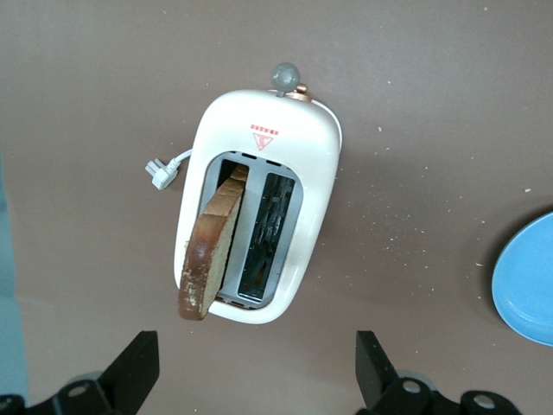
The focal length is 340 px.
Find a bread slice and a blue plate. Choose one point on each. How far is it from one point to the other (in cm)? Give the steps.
Bread slice: at (208, 250), depth: about 23.9 cm
Blue plate: at (523, 272), depth: about 43.3 cm
Gap in the image plane: about 37.2 cm
Depth gap = 43.3 - 23.9 = 19.4 cm
Distance = sqrt(gap in the image plane^2 + depth gap^2) = sqrt(37.2^2 + 19.4^2) = 42.0 cm
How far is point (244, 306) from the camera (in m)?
0.34
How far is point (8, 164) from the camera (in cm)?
51.6
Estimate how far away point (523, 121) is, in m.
0.39
